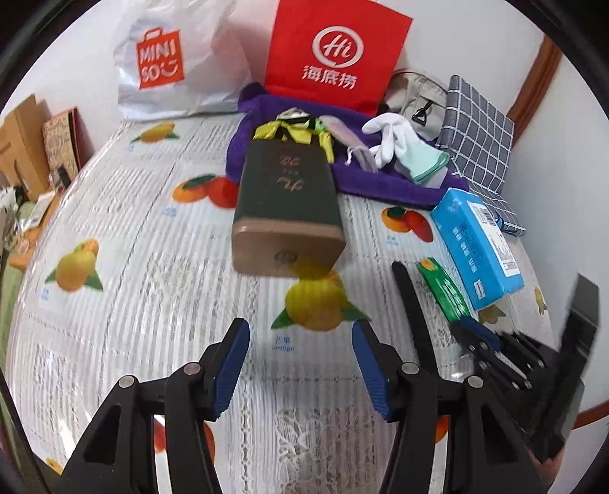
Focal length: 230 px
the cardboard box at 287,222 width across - 7.4 cm
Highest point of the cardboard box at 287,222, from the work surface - 6.3 cm
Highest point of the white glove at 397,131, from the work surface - 7.8 cm
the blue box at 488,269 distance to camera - 20.6 cm
